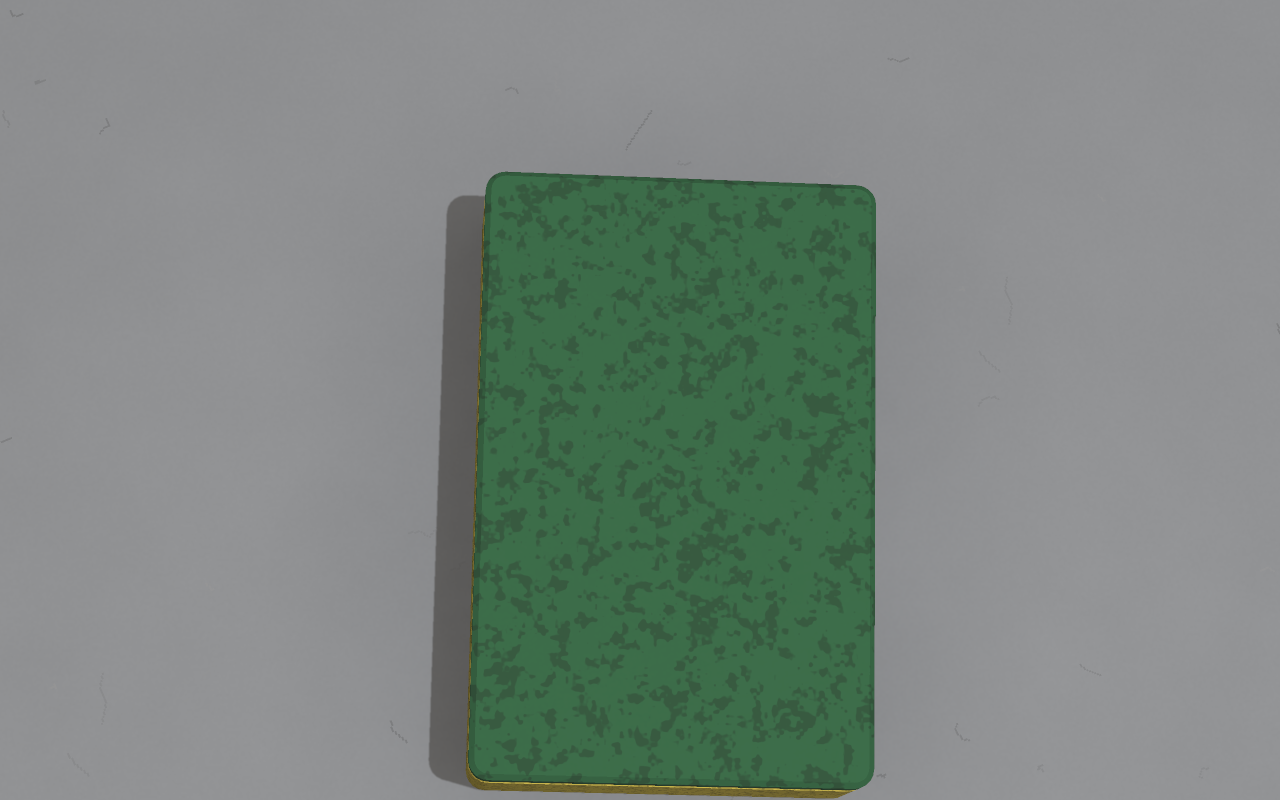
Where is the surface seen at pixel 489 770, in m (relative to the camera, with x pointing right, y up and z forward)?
(-0.026, -0.063, 0.495)

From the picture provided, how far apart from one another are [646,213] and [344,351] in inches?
2.55

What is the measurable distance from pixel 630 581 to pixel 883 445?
2.58 inches

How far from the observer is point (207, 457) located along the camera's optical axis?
0.533 meters

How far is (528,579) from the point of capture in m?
0.502

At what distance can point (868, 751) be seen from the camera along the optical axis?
1.643 ft

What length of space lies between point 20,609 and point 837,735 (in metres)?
0.149

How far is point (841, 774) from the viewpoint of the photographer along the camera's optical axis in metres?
0.500

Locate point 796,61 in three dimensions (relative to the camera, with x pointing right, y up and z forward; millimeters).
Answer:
(30, 65, 556)

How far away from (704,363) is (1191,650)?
10.9 centimetres

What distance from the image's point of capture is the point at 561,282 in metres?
0.513

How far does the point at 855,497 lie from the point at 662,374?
1.58 inches

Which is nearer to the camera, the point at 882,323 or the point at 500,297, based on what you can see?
the point at 500,297

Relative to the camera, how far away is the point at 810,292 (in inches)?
20.31

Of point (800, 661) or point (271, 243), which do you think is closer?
point (800, 661)

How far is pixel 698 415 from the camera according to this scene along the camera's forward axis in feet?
1.674

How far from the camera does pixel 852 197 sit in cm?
52.0

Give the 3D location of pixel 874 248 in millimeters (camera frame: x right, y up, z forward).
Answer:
(42, 27, 519)

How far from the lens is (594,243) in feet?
1.689

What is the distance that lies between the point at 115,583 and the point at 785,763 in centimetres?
12.7

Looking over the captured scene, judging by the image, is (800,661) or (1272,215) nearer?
(800,661)
